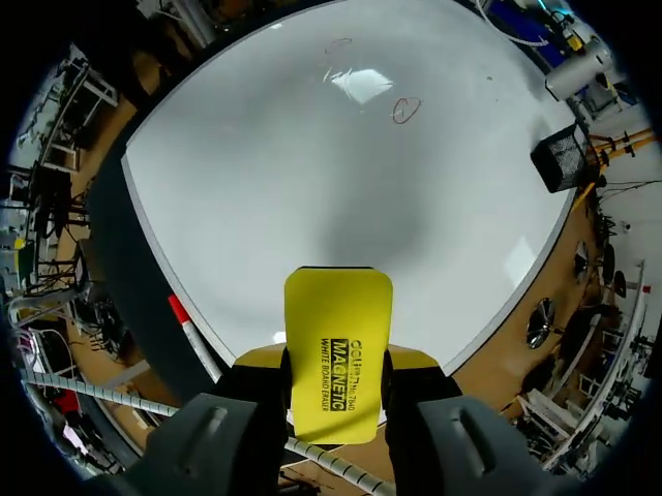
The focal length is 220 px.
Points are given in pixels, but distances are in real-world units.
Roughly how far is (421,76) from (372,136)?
0.447ft

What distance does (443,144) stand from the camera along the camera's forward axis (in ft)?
0.676

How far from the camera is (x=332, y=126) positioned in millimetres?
208

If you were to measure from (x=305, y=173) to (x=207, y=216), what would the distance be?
0.392 feet

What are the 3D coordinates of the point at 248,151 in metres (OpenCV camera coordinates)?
(-0.098, -0.113, 0.210)

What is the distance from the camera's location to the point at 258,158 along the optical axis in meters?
0.209

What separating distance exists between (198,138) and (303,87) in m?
0.149

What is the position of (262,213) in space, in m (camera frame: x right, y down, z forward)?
(-0.075, -0.040, 0.209)

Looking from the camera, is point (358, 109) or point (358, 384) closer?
point (358, 384)

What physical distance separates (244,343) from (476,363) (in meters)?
0.287

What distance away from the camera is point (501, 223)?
205 millimetres

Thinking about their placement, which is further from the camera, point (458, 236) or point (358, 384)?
point (458, 236)

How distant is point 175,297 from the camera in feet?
0.687

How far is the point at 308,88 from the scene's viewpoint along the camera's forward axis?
20.8 cm

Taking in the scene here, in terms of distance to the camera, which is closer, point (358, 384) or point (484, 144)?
point (358, 384)

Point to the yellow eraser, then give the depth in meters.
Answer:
(340, 352), 0.086 meters

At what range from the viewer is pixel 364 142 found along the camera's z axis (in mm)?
208

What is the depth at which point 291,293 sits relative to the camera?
8.7cm
